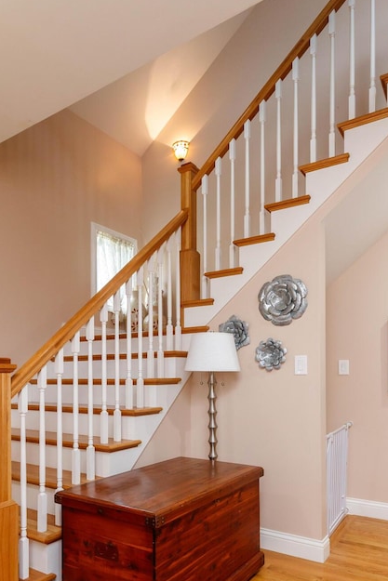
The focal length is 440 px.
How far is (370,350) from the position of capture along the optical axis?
349cm

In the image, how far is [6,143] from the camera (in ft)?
11.5

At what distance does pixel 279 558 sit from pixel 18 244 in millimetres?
2909

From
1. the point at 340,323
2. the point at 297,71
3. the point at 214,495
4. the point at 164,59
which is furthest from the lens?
the point at 164,59

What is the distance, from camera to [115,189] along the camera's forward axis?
4.71m

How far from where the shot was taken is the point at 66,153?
4108 millimetres

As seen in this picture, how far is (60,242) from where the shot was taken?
154 inches

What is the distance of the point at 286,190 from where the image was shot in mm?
3862

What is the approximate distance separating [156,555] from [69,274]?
2.84 m

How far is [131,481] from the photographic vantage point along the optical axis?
2042 mm

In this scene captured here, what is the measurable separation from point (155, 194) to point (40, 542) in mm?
3903

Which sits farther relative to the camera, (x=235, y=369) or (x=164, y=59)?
(x=164, y=59)

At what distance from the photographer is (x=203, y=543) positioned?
1.85 metres

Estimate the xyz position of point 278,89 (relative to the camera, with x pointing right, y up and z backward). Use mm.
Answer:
(538, 1283, -3121)

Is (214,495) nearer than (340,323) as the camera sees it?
Yes

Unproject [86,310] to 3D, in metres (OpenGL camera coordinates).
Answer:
(-0.59, -0.12, -2.37)

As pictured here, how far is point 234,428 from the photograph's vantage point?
2775 mm

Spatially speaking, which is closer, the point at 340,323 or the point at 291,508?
the point at 291,508

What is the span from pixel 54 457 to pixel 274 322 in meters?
1.55

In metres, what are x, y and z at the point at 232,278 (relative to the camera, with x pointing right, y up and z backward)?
(0.24, 0.07, -2.95)

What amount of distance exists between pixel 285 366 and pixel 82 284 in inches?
87.2

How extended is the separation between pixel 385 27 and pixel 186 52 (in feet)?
5.98

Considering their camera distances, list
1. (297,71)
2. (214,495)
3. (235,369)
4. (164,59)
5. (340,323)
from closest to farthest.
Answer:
(214,495), (235,369), (297,71), (340,323), (164,59)
